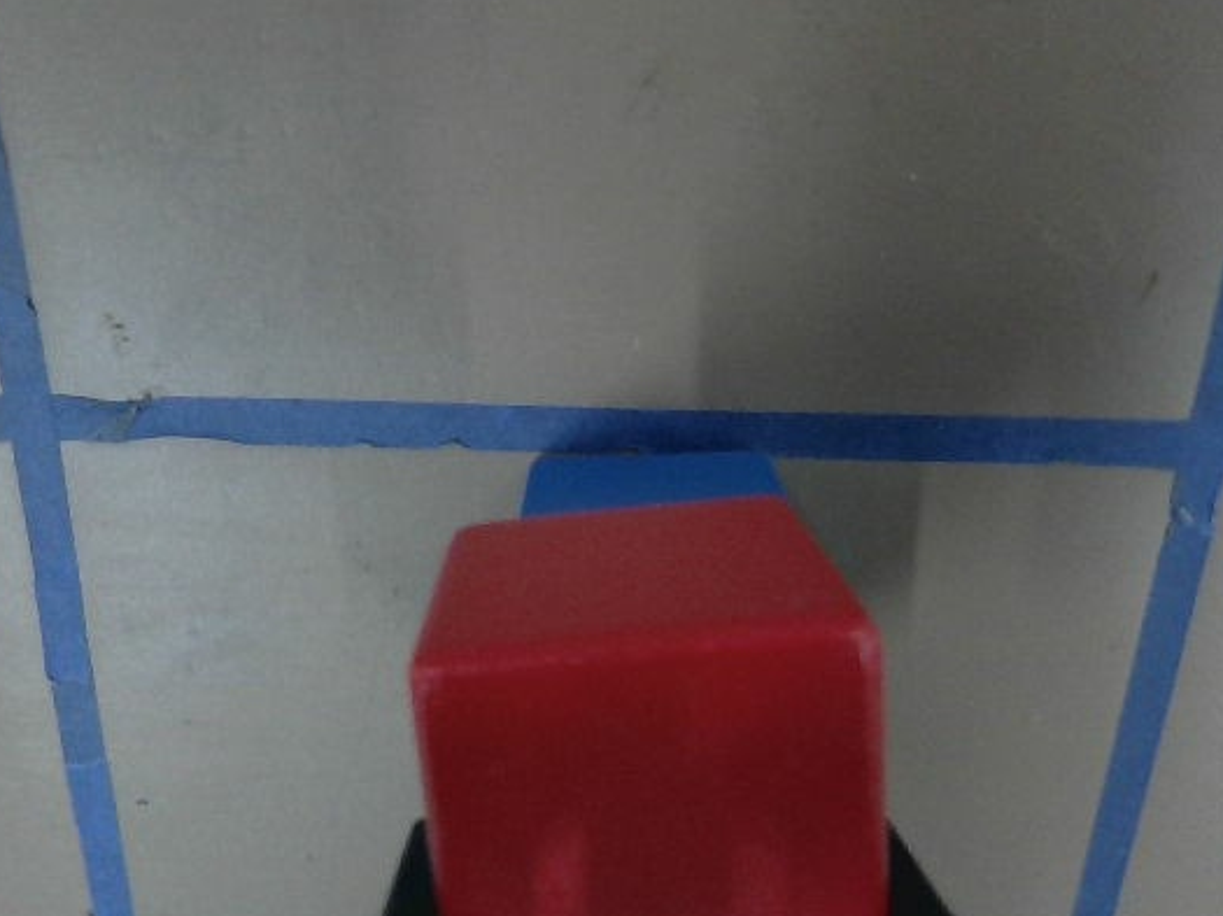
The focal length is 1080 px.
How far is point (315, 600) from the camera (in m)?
0.235
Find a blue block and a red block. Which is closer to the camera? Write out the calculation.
Blue block: at (653, 481), depth ~ 20.4 cm
Red block: at (646, 765), depth ~ 11.8 cm
Depths: 11.8 < 20.4
Answer: red block
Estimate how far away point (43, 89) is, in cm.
19.8
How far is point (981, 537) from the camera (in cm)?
22.4
